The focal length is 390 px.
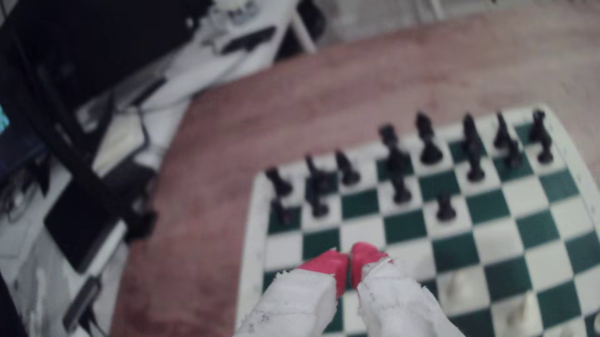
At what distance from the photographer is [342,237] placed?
0.307 m

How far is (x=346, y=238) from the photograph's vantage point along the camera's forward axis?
0.304 meters

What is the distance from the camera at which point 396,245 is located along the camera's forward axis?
285 mm

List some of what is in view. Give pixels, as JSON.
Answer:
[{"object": "board", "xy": [486, 226]}]
